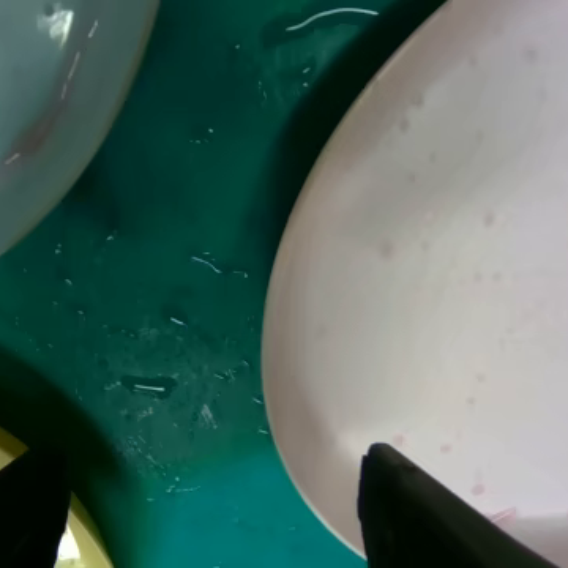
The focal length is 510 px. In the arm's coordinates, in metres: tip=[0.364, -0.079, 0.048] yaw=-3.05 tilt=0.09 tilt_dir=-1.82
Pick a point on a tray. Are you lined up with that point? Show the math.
Tray: at (166, 284)
Going straight down, the gripper lands at: (206, 339)
Error right in the picture ~ -0.010 m
Error up in the picture ~ 0.017 m
Picture right, in the arm's axes = (cos(yaw), sin(yaw)) = (cos(-3.05), sin(-3.05)) = (-0.996, -0.091)
Picture up, in the arm's axes = (-sin(yaw), cos(yaw)) = (0.091, -0.996)
Move = error right * picture right + error up * picture up = -0.010 * (-0.996, -0.091) + 0.017 * (0.091, -0.996) = (0.012, -0.016) m
New position = tip + move = (0.364, -0.079) + (0.012, -0.016) = (0.376, -0.095) m
Length of the move = sqrt(0.012**2 + (-0.016)**2) = 0.02000 m
Lined up (within 0.02 m)? 0.02000 >= 0.02, so no
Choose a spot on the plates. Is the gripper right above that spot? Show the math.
Plates: at (497, 237)
Going straight down, the gripper lands at: (206, 339)
Error right in the picture ~ 0.075 m
Error up in the picture ~ 0.030 m
Picture right, in the arm's axes = (cos(yaw), sin(yaw)) = (cos(-3.05), sin(-3.05)) = (-0.996, -0.091)
Picture up, in the arm's axes = (-sin(yaw), cos(yaw)) = (0.091, -0.996)
Move = error right * picture right + error up * picture up = 0.075 * (-0.996, -0.091) + 0.030 * (0.091, -0.996) = (-0.072, -0.037) m
New position = tip + move = (0.364, -0.079) + (-0.072, -0.037) = (0.292, -0.116) m
Length of the move = sqrt((-0.072)**2 + (-0.037)**2) = 0.081 m
Lined up (within 0.02 m)? 0.081 >= 0.02, so no
